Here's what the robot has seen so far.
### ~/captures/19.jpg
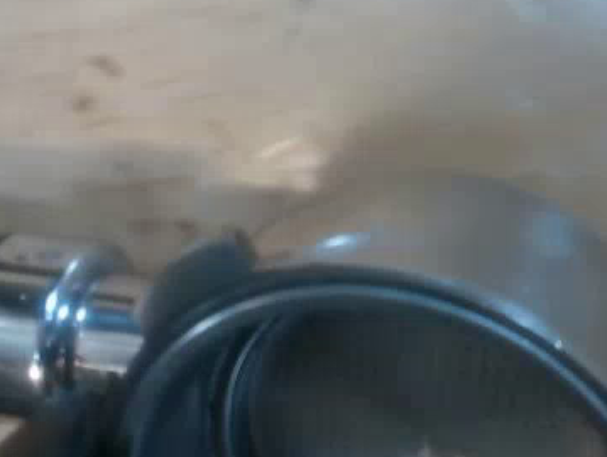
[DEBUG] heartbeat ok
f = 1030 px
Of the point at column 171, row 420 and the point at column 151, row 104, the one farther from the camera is the point at column 151, row 104.
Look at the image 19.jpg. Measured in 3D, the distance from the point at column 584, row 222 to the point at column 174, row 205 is 59 millimeters.
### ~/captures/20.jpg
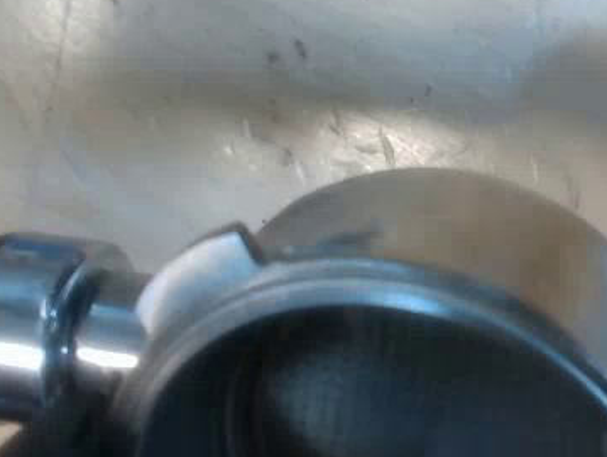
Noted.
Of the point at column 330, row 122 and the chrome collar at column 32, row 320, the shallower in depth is the chrome collar at column 32, row 320.
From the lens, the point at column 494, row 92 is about 225 millimeters away.
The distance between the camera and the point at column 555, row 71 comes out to 219 millimeters.
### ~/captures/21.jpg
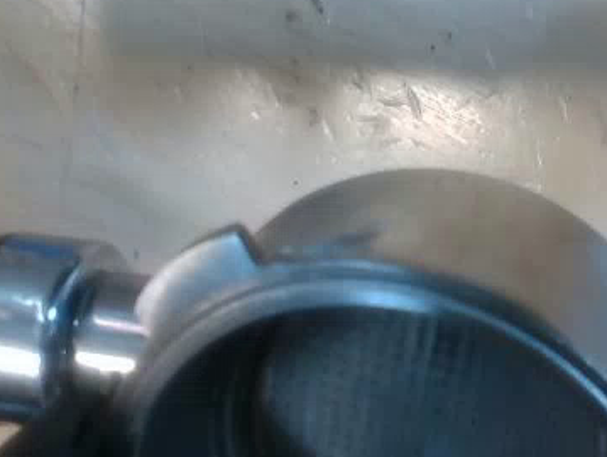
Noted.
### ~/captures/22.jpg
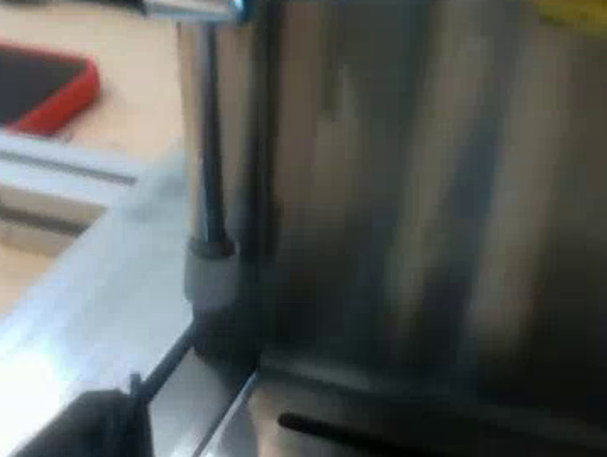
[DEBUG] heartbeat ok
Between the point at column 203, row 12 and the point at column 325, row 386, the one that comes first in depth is the point at column 203, row 12.
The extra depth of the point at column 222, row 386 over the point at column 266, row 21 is 38 millimeters.
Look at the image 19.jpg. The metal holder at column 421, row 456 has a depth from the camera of 127 millimeters.
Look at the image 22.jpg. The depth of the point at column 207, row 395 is 247 millimeters.
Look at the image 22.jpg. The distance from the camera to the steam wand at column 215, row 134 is 219 millimeters.
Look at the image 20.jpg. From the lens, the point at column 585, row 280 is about 107 millimeters away.
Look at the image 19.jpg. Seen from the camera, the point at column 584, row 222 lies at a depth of 129 millimeters.
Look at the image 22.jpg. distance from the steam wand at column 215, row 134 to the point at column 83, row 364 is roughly 76 millimeters
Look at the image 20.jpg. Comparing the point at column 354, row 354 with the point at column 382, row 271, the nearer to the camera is the point at column 382, row 271.
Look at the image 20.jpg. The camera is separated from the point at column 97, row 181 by 269 millimeters.
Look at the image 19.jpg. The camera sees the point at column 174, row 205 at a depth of 152 millimeters.
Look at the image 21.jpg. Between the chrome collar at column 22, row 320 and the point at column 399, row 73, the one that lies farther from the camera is the point at column 399, row 73.
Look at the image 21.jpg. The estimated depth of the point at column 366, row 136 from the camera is 241 millimeters.
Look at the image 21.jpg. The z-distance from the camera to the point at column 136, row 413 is 103 millimeters.
